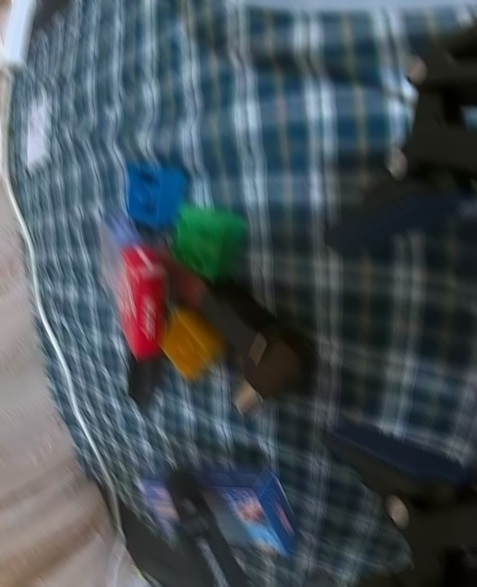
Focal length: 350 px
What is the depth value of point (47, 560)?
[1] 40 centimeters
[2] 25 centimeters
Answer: 1
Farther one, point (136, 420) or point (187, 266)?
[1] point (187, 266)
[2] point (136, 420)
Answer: 2
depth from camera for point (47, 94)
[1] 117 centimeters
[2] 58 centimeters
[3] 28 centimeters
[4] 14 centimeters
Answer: 3
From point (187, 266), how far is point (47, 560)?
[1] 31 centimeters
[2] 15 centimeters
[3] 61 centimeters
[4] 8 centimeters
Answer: 3
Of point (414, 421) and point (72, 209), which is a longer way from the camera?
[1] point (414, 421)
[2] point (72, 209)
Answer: 2
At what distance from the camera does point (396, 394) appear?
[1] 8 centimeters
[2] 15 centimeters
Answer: 2
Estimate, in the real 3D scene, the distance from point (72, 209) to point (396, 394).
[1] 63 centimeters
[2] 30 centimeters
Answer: 2
